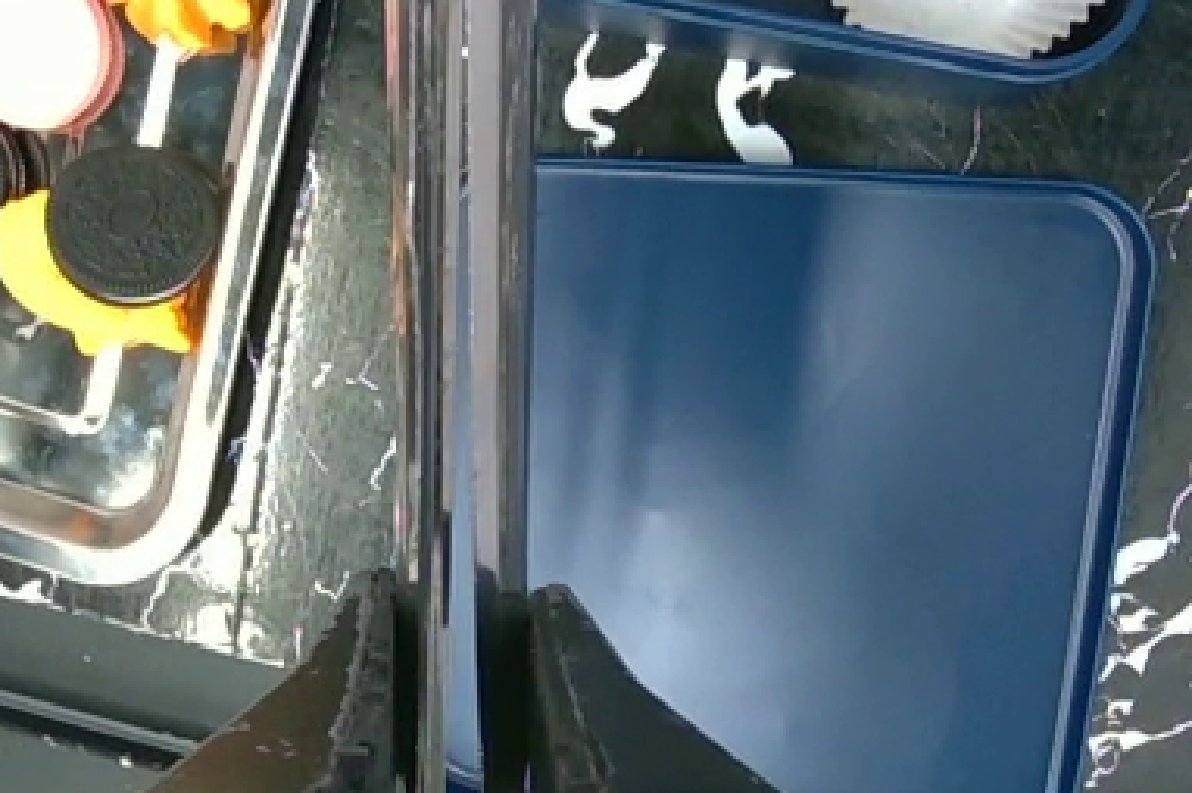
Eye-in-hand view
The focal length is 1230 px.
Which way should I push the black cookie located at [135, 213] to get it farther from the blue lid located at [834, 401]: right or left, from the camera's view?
Left.

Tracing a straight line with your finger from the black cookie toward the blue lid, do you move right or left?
Right.

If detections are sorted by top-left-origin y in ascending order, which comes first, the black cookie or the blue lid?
The black cookie.

